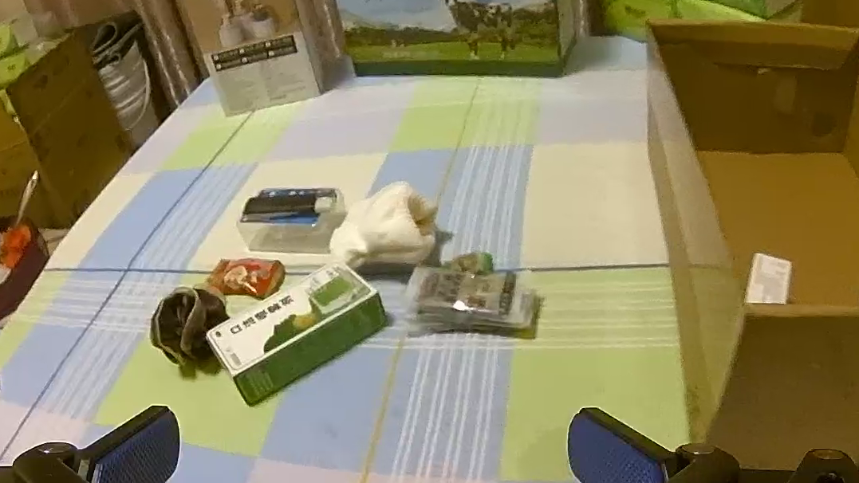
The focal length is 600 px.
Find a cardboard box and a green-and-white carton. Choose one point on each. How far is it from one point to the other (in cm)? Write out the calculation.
Cardboard box: pixel (794, 143), depth: about 43.8 cm
Green-and-white carton: pixel (329, 313), depth: about 39.5 cm
Gap across the image: about 43.7 cm
Depth gap = 43.8 - 39.5 = 4.3 cm
Straight-line distance = sqrt(gap across the image^2 + depth gap^2) = sqrt(43.7^2 + 4.3^2) = 43.9 cm
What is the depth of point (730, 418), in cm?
23.2
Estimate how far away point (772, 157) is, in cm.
44.9
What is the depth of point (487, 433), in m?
0.332
